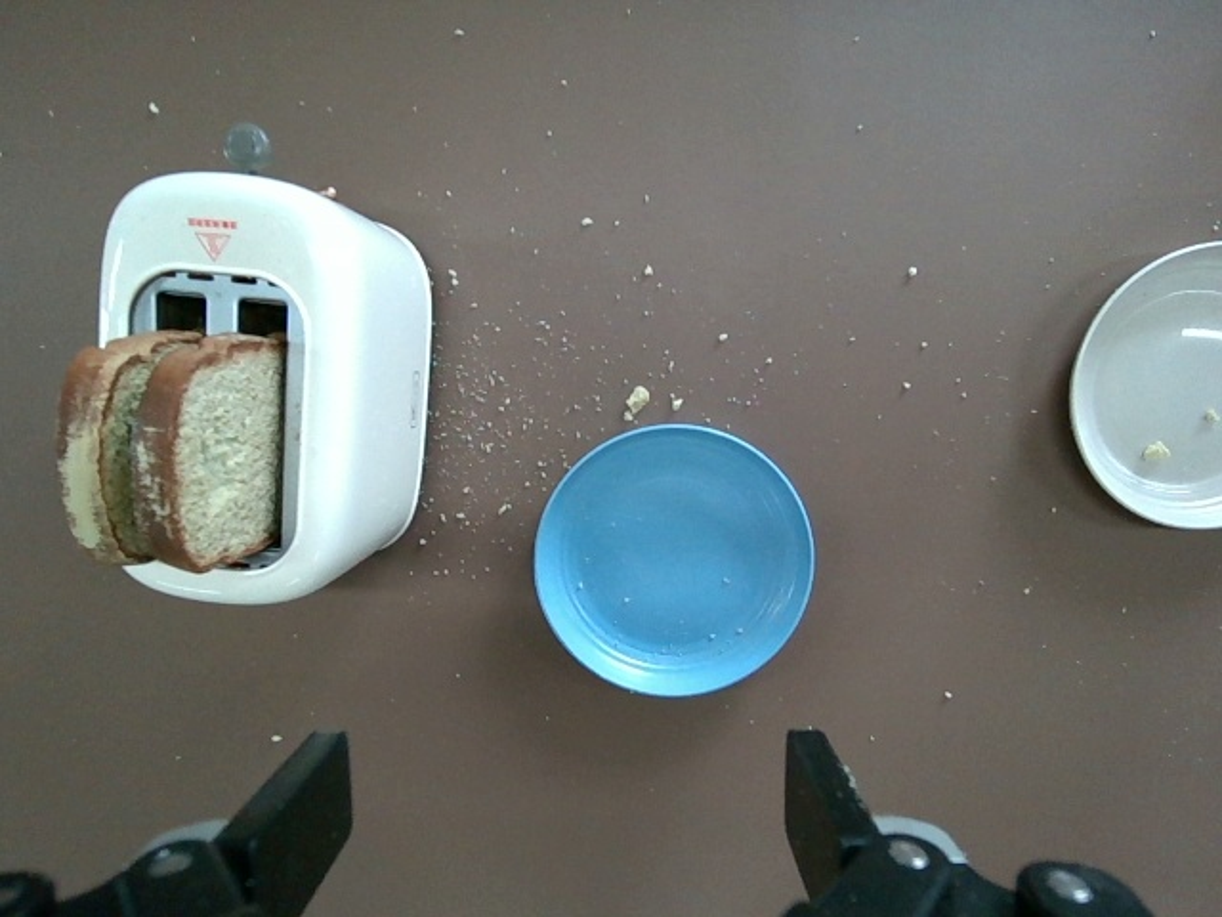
- the blue plate at [676, 543] - width: 197 millimetres
- further back: the bread at [104, 383] or the blue plate at [676, 543]: The blue plate
